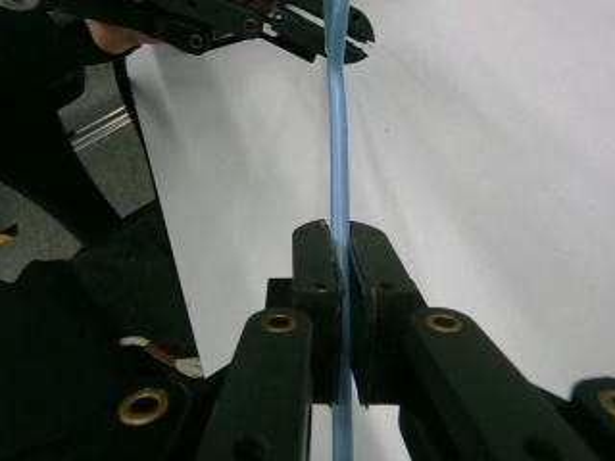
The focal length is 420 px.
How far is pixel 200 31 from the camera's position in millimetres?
168

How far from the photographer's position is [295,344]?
6.5 cm

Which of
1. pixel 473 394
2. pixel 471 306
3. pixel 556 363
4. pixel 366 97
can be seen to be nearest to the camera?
pixel 473 394

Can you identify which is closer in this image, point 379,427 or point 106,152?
point 379,427

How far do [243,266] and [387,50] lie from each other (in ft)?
0.616

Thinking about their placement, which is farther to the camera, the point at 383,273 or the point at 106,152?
the point at 106,152

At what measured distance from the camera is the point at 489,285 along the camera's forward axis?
21.2 cm

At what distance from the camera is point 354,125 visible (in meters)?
0.281

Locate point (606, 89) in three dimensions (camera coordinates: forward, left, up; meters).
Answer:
(0.245, -0.174, 0.082)

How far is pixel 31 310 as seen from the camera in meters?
0.316

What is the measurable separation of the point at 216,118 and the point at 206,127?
0.41 inches

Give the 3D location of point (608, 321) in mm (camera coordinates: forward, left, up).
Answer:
(191, -137, -42)

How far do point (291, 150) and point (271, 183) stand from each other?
2.8cm

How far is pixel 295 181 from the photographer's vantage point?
0.894 ft

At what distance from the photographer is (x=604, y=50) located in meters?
0.256

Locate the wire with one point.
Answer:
[337, 123]

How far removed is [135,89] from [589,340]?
370 mm

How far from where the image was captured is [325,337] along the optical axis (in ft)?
0.256
